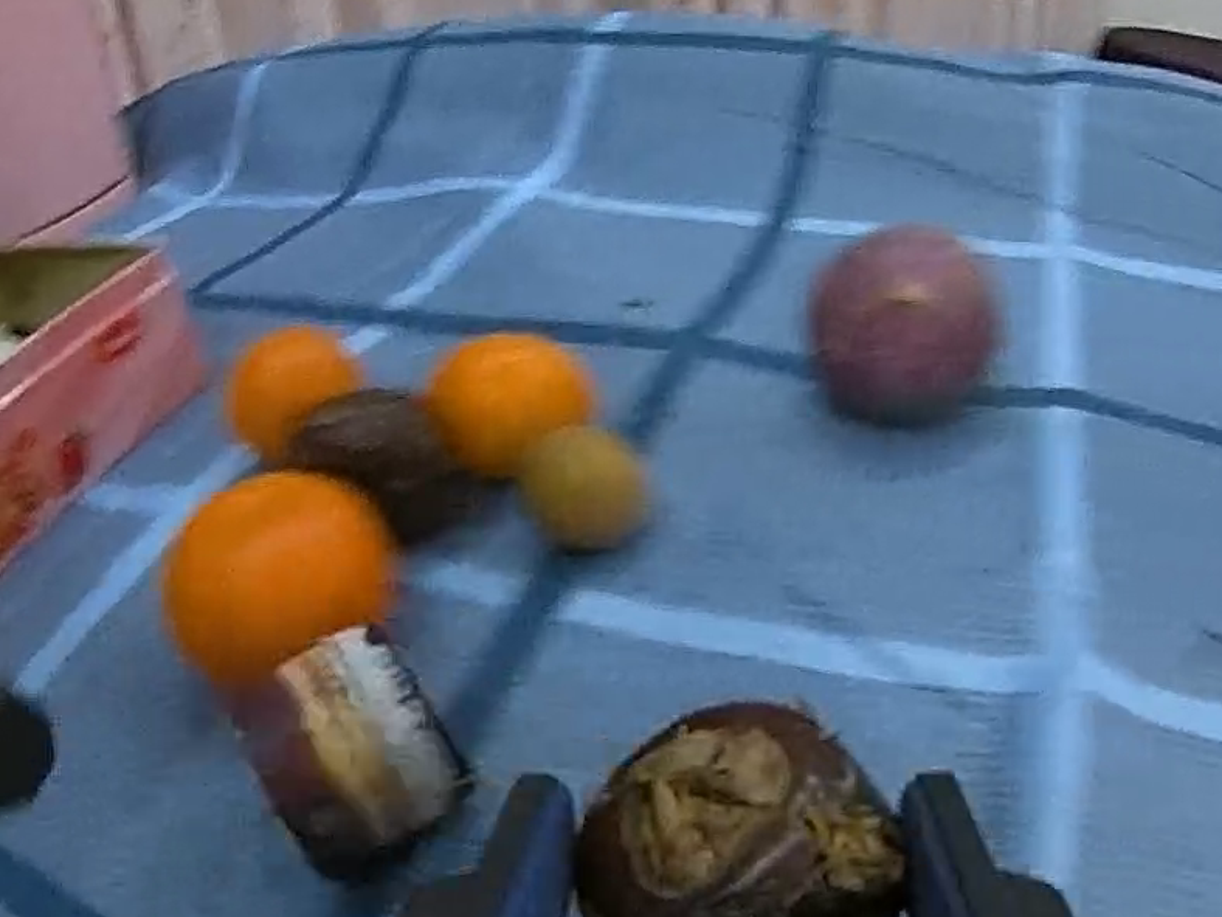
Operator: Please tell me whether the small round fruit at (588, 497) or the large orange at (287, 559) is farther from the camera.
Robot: the small round fruit
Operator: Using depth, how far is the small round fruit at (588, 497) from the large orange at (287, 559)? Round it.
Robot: 0.06 m
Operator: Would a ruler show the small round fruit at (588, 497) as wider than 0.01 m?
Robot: yes
